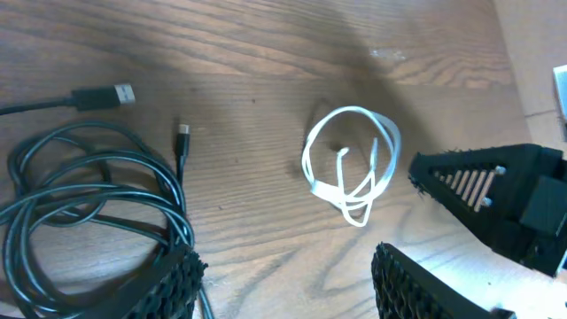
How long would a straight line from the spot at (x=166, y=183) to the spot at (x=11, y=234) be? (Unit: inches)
3.6 in.
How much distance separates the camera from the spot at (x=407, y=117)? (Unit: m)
0.426 m.
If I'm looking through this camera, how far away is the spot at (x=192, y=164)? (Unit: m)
0.245 m.
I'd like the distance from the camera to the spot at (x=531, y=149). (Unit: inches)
6.3 in.
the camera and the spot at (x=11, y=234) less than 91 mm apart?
No.
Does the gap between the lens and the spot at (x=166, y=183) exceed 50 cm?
No.
